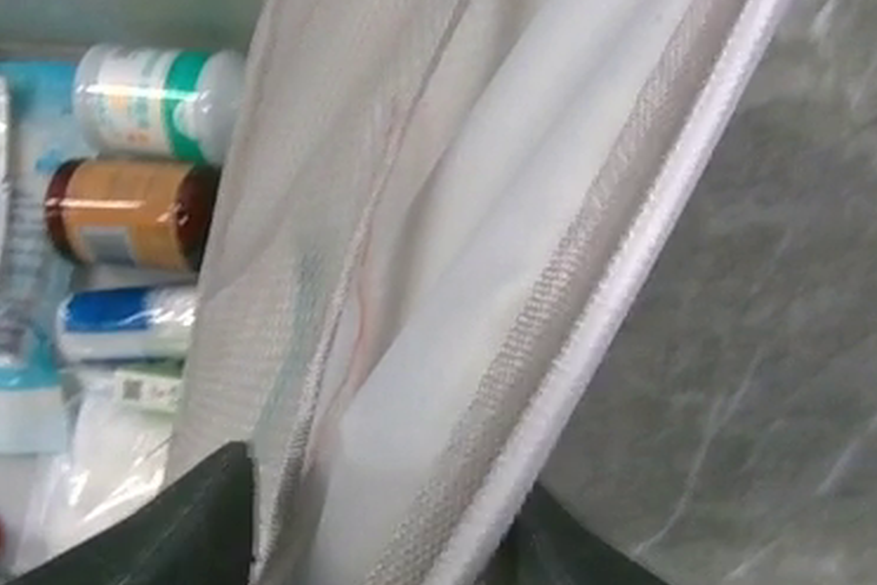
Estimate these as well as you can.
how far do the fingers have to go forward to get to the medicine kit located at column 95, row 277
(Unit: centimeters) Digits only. 19.1
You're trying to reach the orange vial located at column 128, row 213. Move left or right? left
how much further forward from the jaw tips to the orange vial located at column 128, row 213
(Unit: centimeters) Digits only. 19.0
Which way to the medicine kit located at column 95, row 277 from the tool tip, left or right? left
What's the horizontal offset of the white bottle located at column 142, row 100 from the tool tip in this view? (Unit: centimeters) left 9.9
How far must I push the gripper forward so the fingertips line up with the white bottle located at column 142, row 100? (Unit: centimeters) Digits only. 22.8
